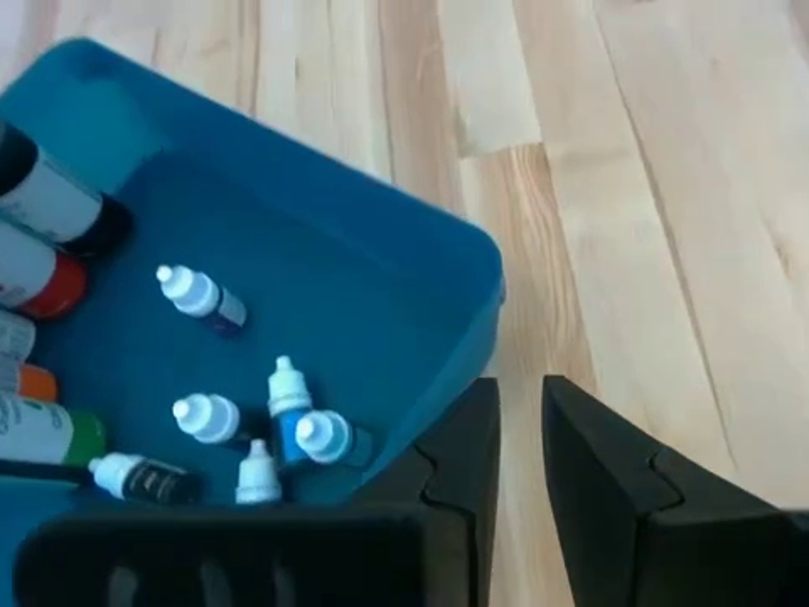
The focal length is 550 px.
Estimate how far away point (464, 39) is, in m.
0.307
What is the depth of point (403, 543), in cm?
3.5
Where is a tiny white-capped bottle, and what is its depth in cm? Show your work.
Position in the image: (203, 300)
Edges: (190, 315), (211, 278)
Span in the image = √((211 - 190)² + (315 - 278)²) = 43 px
Actual span ≈ 1.8 cm
Depth = focal length × actual span / span in the image = 550 × 1.8 / 43 = 23.0 cm
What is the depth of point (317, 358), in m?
0.248
